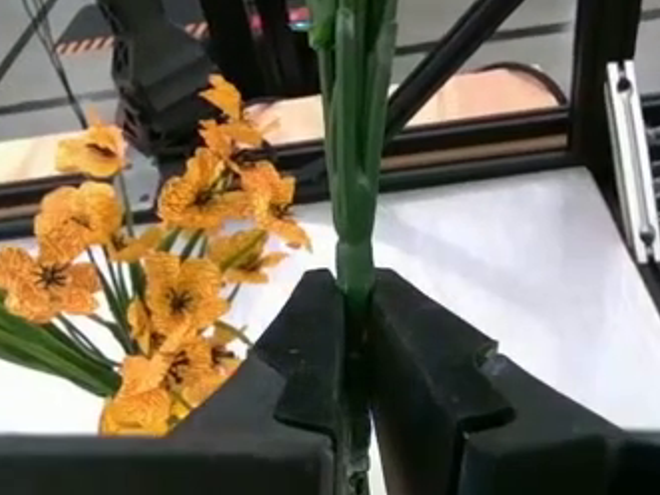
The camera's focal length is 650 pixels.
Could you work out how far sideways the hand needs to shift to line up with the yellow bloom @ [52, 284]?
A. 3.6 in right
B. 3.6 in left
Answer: B
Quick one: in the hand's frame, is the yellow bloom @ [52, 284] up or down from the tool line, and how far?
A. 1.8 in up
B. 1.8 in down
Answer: B
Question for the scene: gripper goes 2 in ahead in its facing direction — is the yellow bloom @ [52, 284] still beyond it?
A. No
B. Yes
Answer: B
